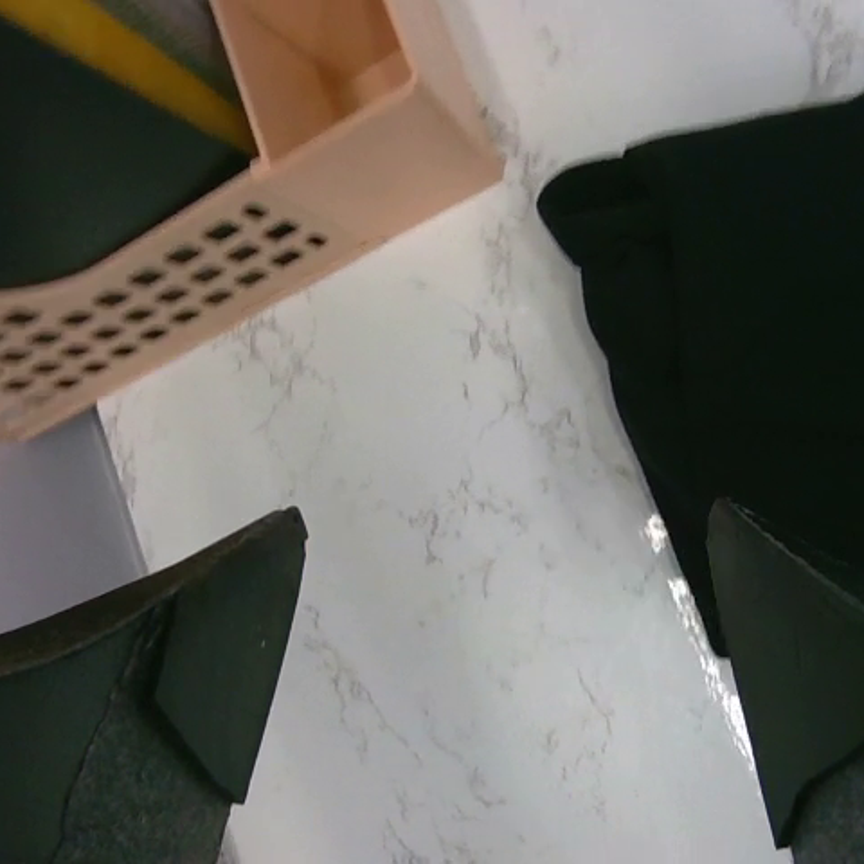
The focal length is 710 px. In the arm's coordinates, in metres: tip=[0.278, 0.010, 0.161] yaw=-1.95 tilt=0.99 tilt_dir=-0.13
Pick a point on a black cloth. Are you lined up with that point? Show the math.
Black cloth: at (830, 297)
Spot straight below the gripper: (638, 501)
Gap right in the image ≈ 0.072 m
Gap up in the image ≈ 0.070 m
Image right, in the arm's axes = (cos(yaw), sin(yaw)) = (cos(-1.95), sin(-1.95)) = (-0.370, -0.929)
Image up, in the arm's axes = (-sin(yaw), cos(yaw)) = (0.929, -0.370)
Move = gap right × image right + gap up × image up = 0.072 × (-0.370, -0.929) + 0.070 × (0.929, -0.370) = (0.038, -0.093) m
Target = tip + move = (0.278, 0.010) + (0.038, -0.093) = (0.316, -0.083) m
Length of the move = √(0.038² + (-0.093)²) = 0.100 m
Lined up (within 0.02 m)? 0.100 ≥ 0.02, so no
